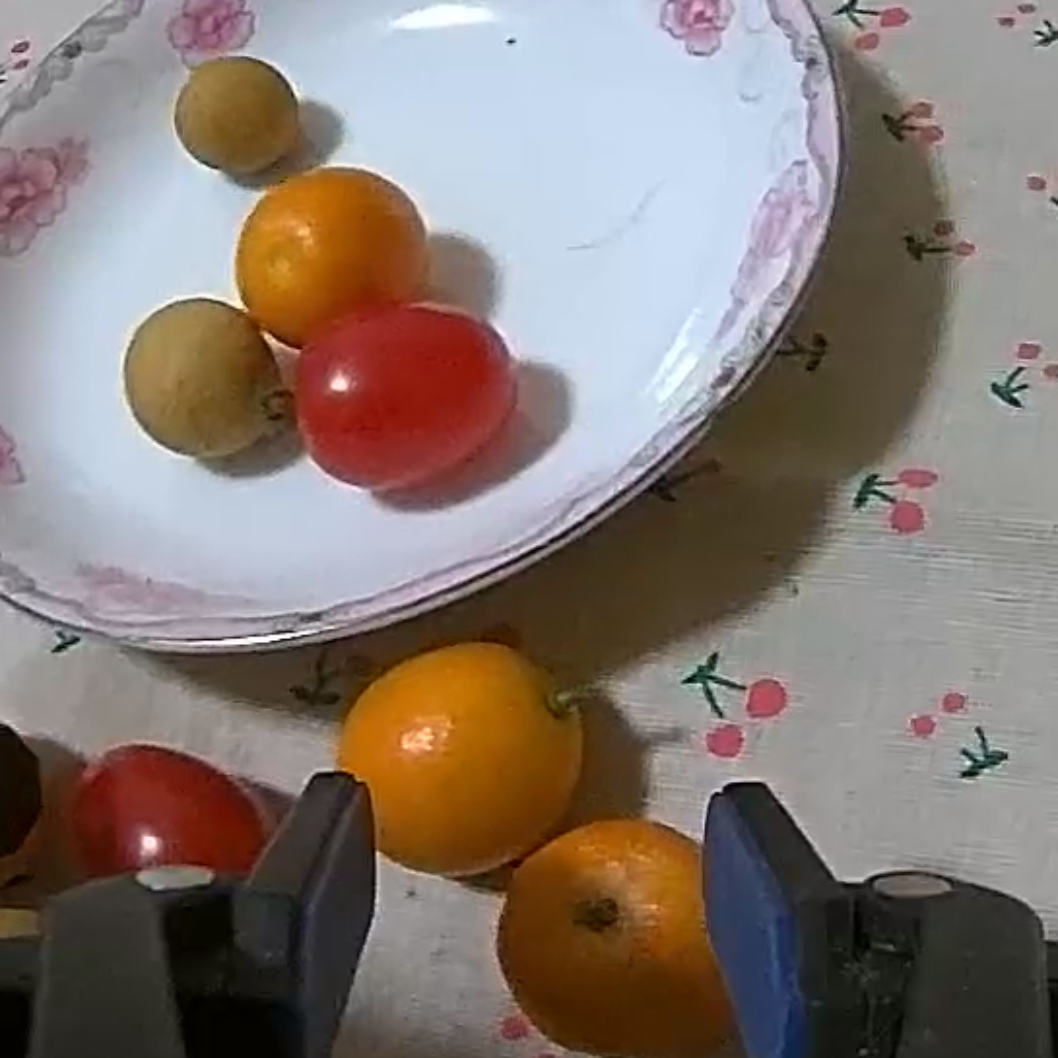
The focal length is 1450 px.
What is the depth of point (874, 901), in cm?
10.0
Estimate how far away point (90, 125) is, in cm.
30.3
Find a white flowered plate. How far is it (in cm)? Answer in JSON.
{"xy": [591, 78], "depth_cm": 28.4}
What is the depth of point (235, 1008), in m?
0.10
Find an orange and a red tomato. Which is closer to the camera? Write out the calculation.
Orange: pixel (461, 744), depth ≈ 19.5 cm
Red tomato: pixel (406, 395), depth ≈ 22.6 cm
Depths: 19.5 < 22.6
Closer: orange
